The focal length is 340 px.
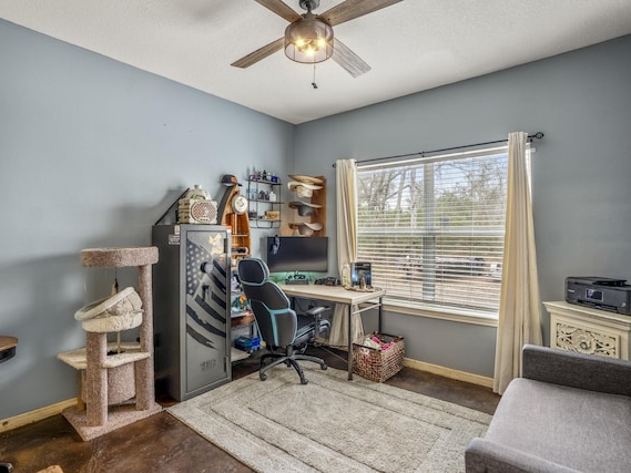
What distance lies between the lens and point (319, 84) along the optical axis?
3.15 metres

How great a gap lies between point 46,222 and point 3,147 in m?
0.52

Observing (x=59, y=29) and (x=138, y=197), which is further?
(x=138, y=197)

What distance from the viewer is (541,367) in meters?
1.94

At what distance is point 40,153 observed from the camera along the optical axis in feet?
7.56

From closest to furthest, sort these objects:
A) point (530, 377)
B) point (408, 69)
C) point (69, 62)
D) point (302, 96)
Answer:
point (530, 377)
point (69, 62)
point (408, 69)
point (302, 96)

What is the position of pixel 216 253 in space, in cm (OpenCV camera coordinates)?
(-82, 14, 283)

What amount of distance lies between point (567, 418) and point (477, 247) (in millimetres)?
1685

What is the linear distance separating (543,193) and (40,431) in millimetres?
3921

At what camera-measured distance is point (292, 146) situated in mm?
4321

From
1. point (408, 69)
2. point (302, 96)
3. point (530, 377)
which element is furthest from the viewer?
point (302, 96)

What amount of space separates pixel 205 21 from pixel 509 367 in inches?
130

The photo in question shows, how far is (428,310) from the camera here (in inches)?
126

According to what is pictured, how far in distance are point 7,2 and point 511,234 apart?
3.73 m

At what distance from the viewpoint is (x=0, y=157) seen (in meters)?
2.15

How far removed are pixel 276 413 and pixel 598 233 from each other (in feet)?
8.57

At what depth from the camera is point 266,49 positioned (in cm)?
202

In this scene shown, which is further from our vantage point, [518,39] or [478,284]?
[478,284]

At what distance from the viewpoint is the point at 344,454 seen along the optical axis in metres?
1.97

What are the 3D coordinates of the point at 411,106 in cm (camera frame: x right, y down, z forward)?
(94, -127, 338)

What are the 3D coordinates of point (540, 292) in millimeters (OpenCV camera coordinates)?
(1749, 440, 2735)

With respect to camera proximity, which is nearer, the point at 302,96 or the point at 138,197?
the point at 138,197

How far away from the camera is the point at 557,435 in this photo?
4.68ft
